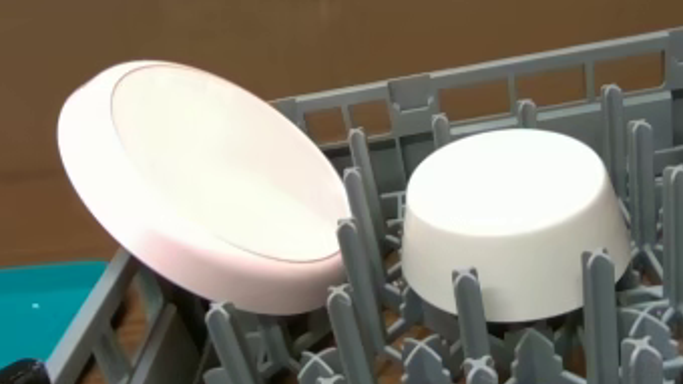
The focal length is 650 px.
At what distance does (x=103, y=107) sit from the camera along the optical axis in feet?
1.07

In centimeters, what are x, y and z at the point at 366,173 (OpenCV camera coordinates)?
(1.6, -1.2, 41.6)

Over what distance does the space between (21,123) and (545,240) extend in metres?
0.60

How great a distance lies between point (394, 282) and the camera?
408 millimetres

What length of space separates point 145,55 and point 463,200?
429 millimetres

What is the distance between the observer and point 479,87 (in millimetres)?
463

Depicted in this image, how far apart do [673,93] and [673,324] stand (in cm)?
18.2

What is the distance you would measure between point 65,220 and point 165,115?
1.062 feet

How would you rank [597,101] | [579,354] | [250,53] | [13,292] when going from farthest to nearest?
[250,53] → [13,292] → [597,101] → [579,354]

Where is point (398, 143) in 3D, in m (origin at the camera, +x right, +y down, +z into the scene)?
(0.041, -0.035, 0.465)

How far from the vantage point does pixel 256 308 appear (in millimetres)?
315

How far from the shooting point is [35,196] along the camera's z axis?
69.5cm

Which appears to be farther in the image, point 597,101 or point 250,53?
point 250,53

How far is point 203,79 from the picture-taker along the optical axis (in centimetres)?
40.2

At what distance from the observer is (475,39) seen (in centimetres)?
57.9

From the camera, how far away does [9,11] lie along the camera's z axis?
635 millimetres

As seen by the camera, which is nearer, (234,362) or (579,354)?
(234,362)

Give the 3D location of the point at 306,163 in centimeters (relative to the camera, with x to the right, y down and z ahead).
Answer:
(-2.1, -1.8, 40.7)

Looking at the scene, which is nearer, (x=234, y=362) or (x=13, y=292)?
(x=234, y=362)

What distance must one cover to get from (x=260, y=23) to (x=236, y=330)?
383 millimetres

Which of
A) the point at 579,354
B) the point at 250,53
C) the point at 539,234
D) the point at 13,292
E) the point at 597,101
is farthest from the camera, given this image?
the point at 250,53

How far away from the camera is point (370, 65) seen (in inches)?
23.84

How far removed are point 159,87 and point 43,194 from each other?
392 mm
